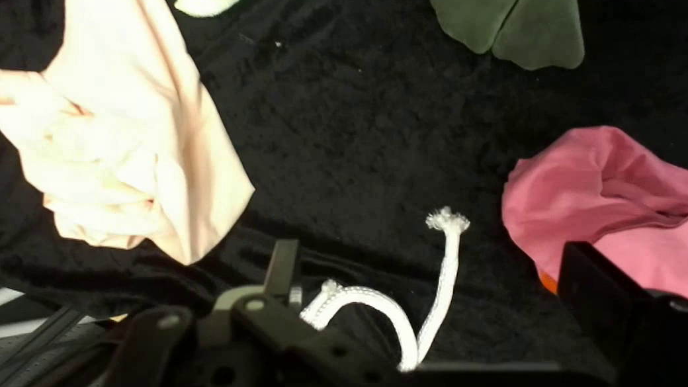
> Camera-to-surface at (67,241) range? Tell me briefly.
Around 48.3 cm.
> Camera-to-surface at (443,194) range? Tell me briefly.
Around 41.2 cm.
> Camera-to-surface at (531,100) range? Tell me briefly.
Around 38.7 cm.
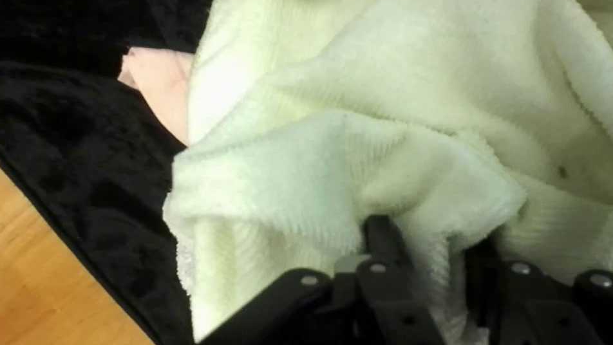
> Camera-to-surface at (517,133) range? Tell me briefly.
Around 15.0 cm.
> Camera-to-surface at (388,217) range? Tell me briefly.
Around 15.7 cm.
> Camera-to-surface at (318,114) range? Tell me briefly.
Around 15.0 cm.
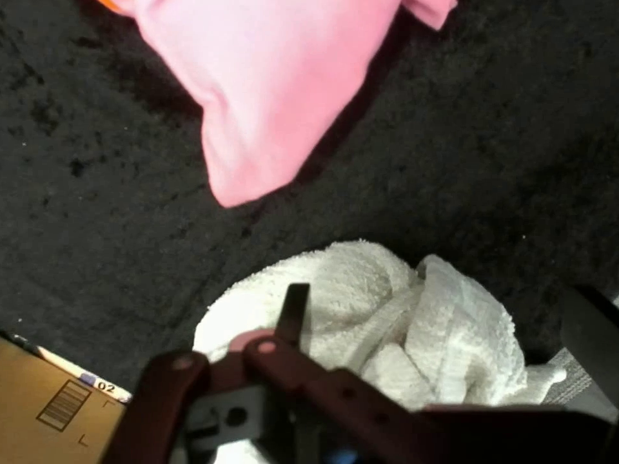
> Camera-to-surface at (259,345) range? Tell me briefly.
Around 11.6 cm.
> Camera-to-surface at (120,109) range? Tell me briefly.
Around 21.1 cm.
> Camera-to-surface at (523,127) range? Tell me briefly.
Around 19.0 cm.
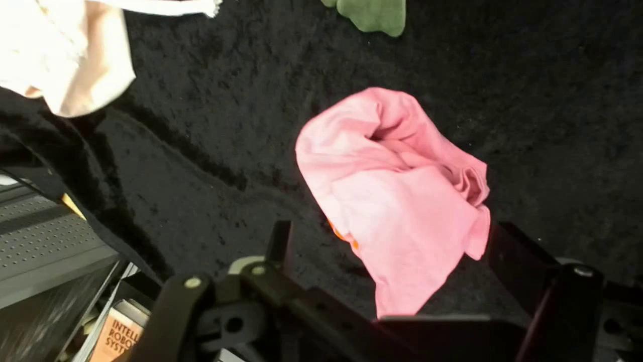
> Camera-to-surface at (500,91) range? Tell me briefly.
Around 31.5 cm.
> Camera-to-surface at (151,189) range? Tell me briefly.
Around 41.3 cm.
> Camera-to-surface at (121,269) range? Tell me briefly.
Around 144.6 cm.
